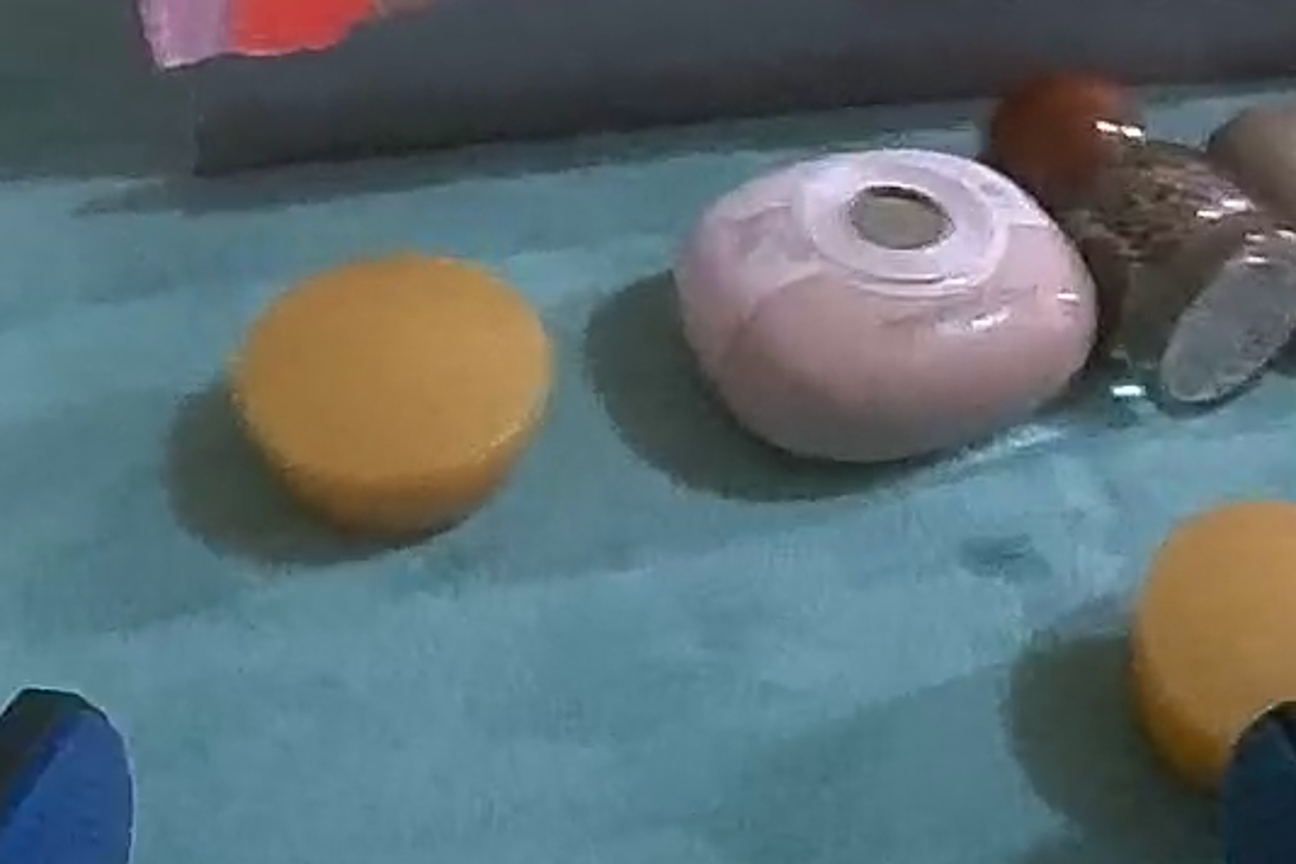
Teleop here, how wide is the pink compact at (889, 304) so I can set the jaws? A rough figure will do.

5 cm

